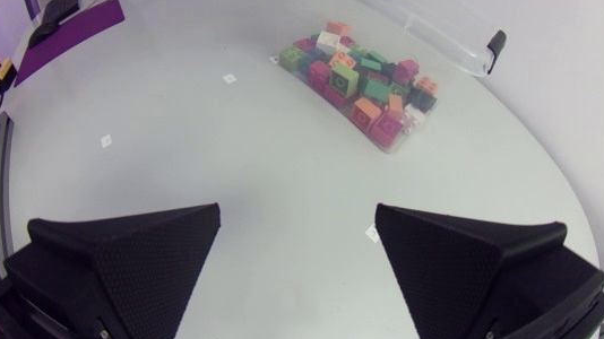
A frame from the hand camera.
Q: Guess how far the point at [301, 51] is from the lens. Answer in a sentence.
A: The camera is 12.2 inches from the point at [301, 51].
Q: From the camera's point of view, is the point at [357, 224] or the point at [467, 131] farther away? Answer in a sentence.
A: The point at [467, 131] is further away.
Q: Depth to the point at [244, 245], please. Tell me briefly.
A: Maybe 9.3 inches.
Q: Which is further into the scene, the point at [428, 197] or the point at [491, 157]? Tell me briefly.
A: The point at [491, 157], I'd say.
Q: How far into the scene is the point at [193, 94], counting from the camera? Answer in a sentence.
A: The depth is 12.8 inches.
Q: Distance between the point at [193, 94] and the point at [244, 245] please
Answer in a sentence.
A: The distance is about 8.6 inches.
